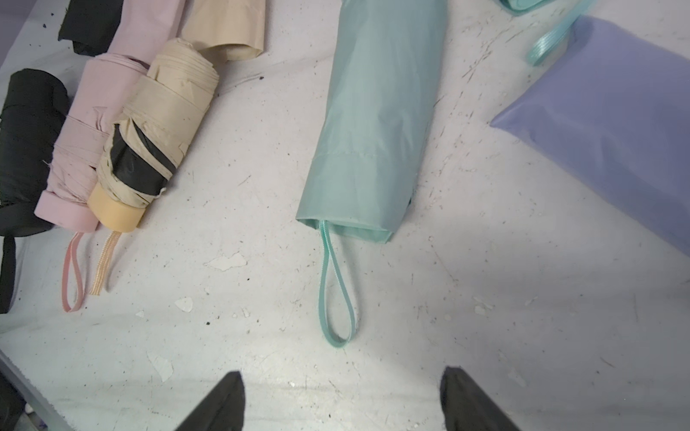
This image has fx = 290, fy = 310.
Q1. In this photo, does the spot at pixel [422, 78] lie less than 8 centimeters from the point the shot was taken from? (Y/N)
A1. N

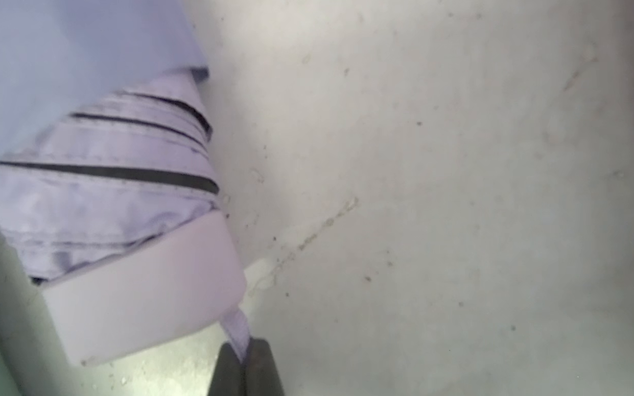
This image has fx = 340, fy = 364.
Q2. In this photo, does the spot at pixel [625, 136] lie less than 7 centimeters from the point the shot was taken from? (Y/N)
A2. N

